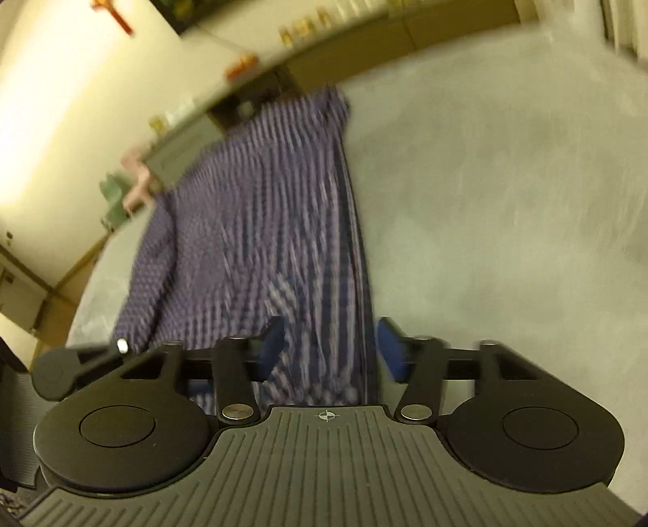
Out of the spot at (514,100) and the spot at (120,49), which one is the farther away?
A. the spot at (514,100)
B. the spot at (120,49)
B.

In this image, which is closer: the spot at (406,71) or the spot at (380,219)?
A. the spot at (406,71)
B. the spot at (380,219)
B.

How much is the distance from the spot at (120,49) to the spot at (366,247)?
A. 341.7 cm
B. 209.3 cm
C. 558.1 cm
B.

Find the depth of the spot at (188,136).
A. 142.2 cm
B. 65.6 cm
A.

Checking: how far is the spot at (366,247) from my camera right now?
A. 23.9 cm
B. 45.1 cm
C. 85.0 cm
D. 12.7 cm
A.

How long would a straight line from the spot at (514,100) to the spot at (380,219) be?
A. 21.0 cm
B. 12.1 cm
A.

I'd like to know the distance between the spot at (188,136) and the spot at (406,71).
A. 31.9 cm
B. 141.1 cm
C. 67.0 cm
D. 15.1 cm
B.

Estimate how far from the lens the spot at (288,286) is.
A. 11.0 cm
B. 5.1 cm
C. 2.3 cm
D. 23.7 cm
D.

